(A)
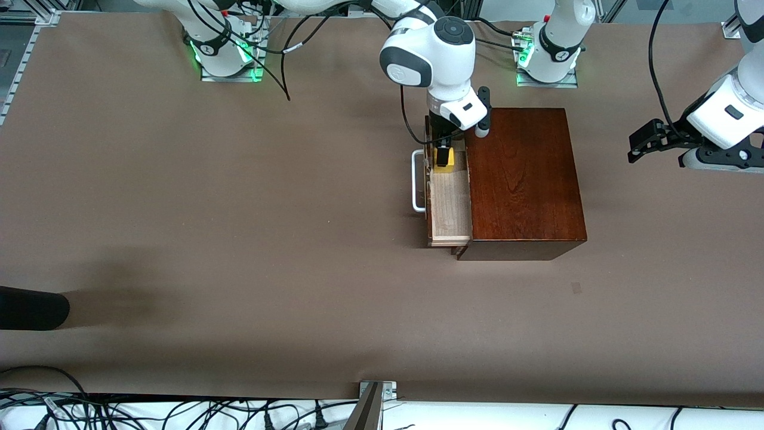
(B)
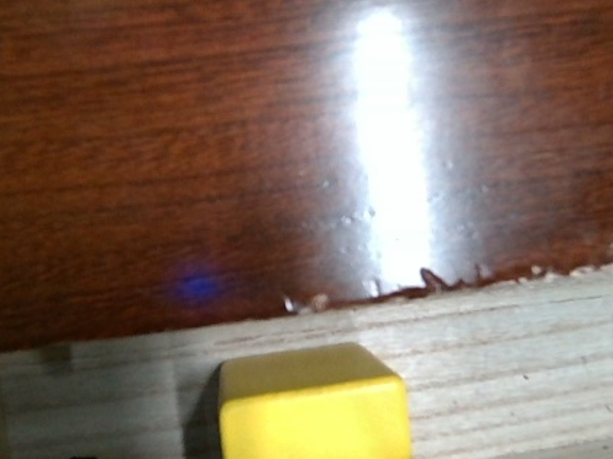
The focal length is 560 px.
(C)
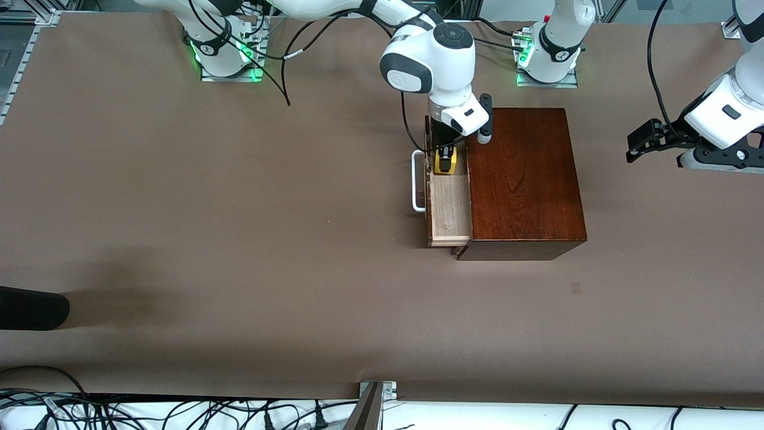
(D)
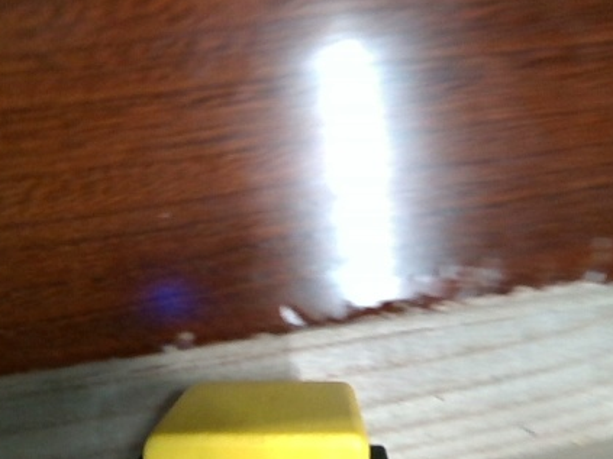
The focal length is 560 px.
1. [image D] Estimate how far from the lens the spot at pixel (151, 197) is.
about 10.5 cm
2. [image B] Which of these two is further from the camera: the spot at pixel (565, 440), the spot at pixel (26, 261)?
the spot at pixel (565, 440)
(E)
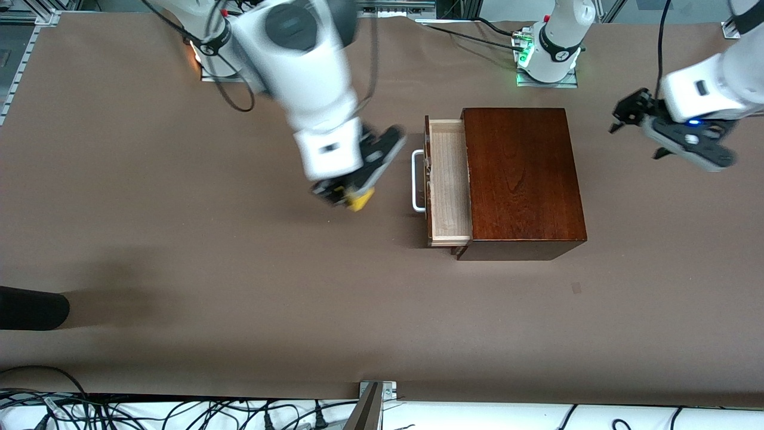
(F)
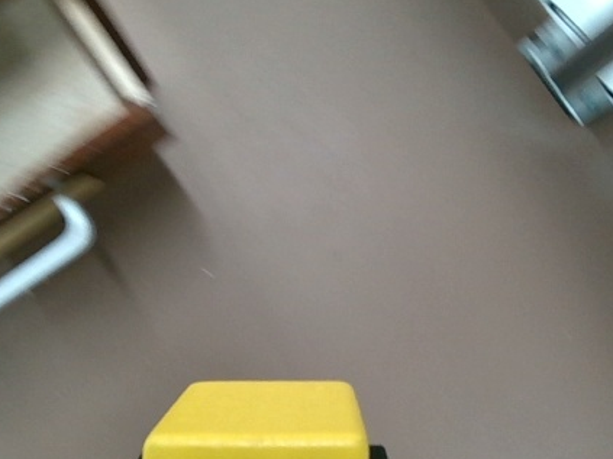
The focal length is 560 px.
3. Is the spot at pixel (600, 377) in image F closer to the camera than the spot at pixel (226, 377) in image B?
no
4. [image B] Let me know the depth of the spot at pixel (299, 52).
about 10.3 cm
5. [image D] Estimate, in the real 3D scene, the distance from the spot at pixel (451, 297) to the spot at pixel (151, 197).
about 6.3 cm
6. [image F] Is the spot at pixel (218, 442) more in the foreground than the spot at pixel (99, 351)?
yes
